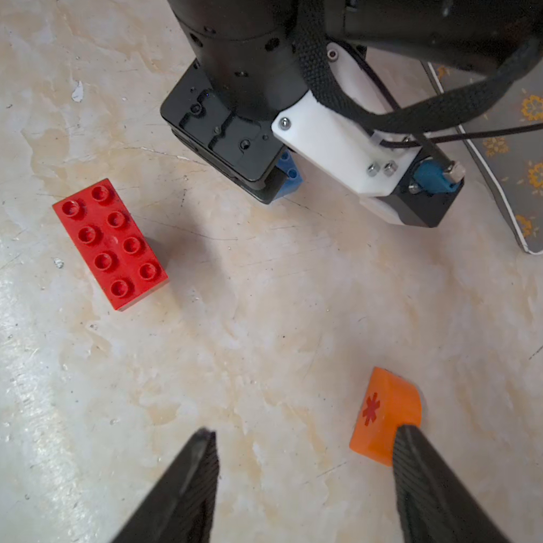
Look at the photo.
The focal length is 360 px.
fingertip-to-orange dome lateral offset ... right by 0.06 m
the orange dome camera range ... 0.27 m
